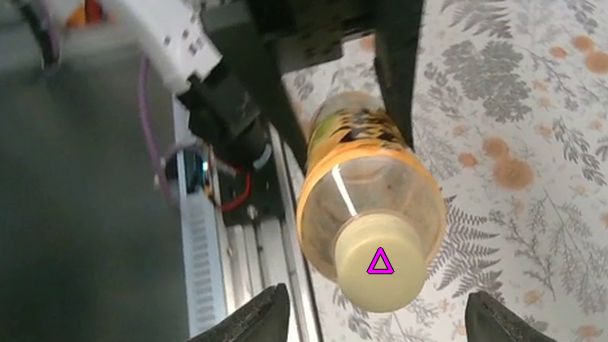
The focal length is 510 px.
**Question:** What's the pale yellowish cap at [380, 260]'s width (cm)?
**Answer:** 3.0 centimetres

